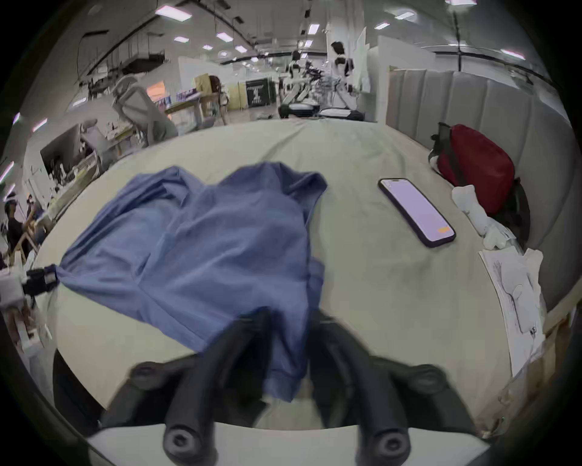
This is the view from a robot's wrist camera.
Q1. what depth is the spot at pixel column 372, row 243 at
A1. Approx. 7.7 inches.

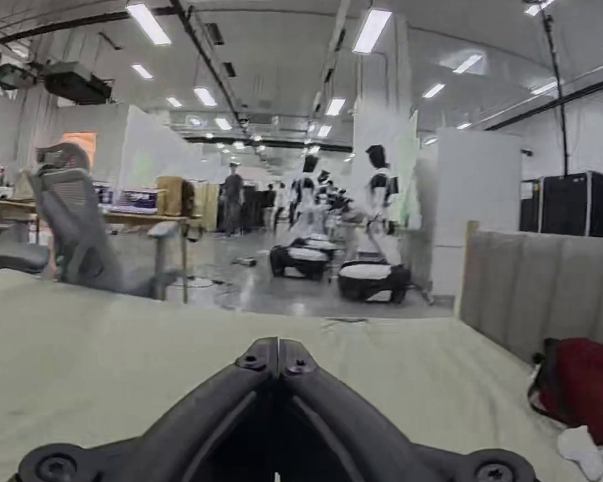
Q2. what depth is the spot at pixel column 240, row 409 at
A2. Approx. 3.0 inches.

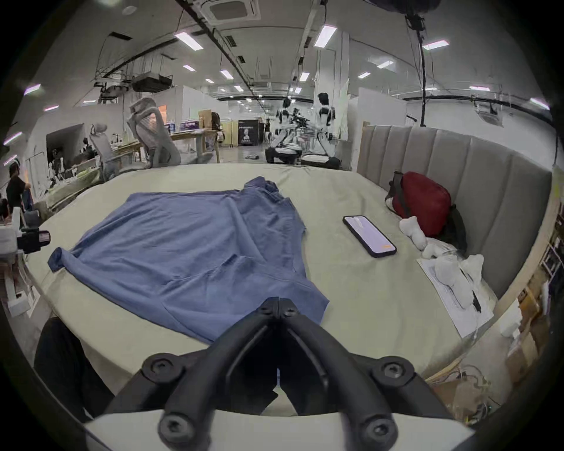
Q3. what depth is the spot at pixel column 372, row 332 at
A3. Approx. 6.8 inches.

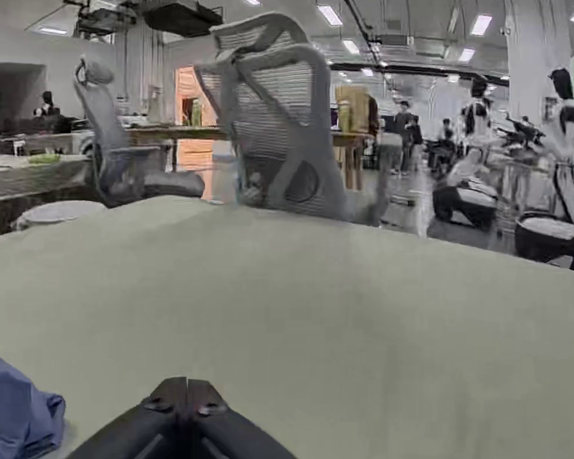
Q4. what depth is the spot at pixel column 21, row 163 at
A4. Approx. 52.8 inches.

